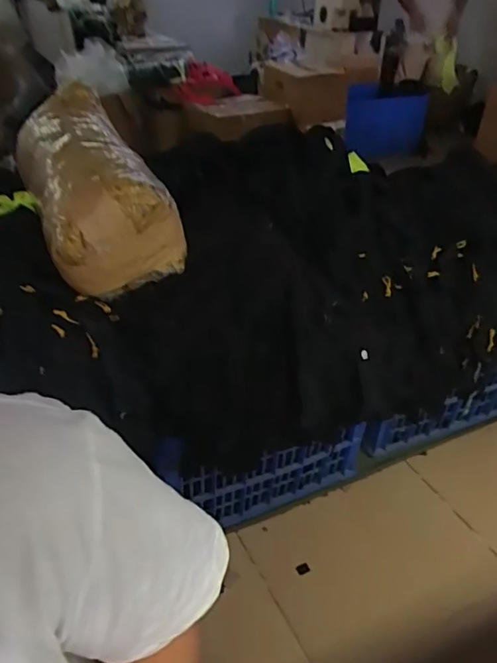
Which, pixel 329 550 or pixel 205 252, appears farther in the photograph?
pixel 329 550

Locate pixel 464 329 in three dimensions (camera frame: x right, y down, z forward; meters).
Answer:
(0.538, -0.006, 1.322)

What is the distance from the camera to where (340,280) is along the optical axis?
4.100 ft

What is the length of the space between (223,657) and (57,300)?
907 mm

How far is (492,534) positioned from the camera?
1.516 metres

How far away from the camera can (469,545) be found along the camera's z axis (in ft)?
4.877

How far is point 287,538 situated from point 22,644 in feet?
4.387

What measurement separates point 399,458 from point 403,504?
172mm

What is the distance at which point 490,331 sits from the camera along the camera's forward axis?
134.5 cm

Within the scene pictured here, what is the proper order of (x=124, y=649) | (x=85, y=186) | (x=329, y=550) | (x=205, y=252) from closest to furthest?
(x=124, y=649)
(x=85, y=186)
(x=205, y=252)
(x=329, y=550)

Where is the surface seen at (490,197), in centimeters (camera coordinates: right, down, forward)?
(66.1, -36.5, 144.7)

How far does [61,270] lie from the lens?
939mm

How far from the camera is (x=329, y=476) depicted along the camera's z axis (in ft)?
5.221

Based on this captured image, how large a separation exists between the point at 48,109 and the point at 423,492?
4.789 ft

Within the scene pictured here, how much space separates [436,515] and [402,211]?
895mm

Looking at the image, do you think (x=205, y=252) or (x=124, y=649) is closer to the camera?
(x=124, y=649)

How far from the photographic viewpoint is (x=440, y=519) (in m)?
1.553

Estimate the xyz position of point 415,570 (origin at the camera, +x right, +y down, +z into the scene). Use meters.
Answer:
(0.452, 0.648, 1.437)

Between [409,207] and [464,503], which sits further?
[464,503]

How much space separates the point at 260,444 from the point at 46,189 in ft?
2.053

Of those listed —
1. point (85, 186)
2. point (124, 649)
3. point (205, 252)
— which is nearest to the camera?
point (124, 649)

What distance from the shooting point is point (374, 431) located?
1.655 metres

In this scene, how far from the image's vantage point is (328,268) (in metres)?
1.250
